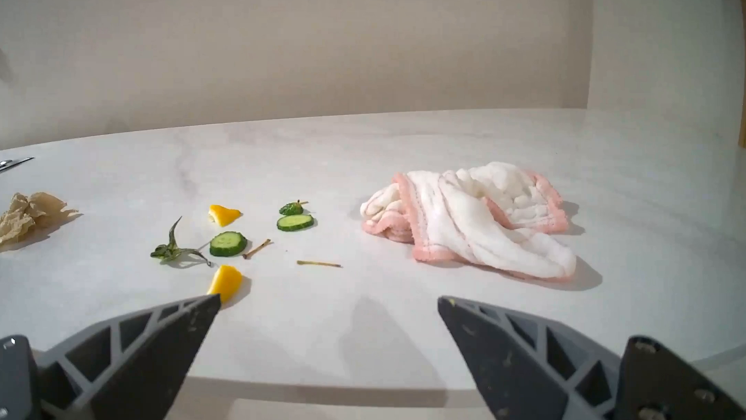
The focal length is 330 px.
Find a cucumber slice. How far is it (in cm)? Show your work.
Position in the image: (226, 244)
Edges: (209, 244), (247, 244)
Span in the image = 247 - 209 = 38 px
True span: about 2.6 cm
Distance = focal length * true span / span in the image = 330 * 2.6 / 38 = 22.6 cm
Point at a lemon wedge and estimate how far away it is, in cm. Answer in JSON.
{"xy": [223, 216], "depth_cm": 27.7}
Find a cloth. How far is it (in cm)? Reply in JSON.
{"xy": [450, 213], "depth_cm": 21.6}
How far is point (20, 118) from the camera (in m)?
1.111
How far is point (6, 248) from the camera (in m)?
0.259
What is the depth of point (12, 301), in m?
0.183
